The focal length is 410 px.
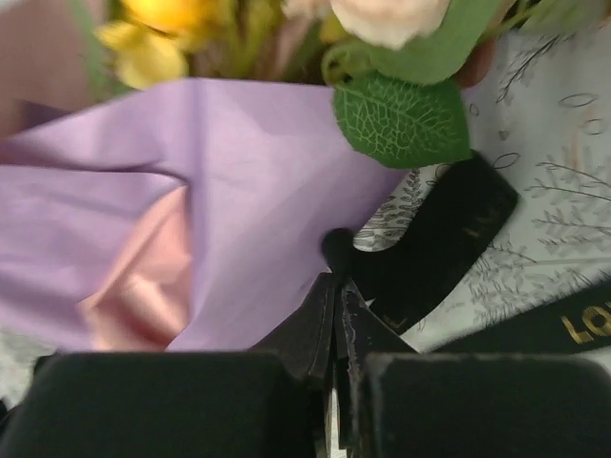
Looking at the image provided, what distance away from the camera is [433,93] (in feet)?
0.368

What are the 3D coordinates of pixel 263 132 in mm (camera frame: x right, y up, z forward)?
(-14, 33, 144)

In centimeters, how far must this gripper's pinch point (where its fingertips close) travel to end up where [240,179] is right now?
5.1

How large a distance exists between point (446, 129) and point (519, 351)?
109 millimetres

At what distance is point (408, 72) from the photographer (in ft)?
0.360

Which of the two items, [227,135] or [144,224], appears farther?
[144,224]

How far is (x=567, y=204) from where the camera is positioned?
14.8 centimetres

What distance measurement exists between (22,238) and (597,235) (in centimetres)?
22.1

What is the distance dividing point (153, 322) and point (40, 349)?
362 millimetres

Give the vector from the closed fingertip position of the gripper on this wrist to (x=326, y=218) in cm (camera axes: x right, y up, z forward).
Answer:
(-0.3, 2.4, 0.2)

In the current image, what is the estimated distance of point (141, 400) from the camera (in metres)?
0.032

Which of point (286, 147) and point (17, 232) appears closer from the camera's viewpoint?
point (286, 147)

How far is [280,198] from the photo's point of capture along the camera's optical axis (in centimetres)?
14.8

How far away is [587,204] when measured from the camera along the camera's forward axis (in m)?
0.144

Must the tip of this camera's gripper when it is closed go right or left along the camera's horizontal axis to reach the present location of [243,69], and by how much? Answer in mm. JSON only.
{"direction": "left", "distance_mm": 34}

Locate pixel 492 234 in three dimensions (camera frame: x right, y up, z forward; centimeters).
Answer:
(7.7, -0.2, 16.5)

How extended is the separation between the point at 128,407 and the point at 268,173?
0.119 m

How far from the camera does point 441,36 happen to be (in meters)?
0.104

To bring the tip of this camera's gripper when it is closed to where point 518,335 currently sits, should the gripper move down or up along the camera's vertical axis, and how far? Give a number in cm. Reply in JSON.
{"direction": "down", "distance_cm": 2.5}

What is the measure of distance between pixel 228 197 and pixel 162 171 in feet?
0.117

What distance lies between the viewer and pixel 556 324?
0.516 ft

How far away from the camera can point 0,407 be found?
292 mm

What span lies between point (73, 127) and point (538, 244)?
18.9 cm

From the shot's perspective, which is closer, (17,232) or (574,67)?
(574,67)

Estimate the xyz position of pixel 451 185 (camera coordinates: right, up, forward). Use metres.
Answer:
(0.061, 0.018, 0.168)
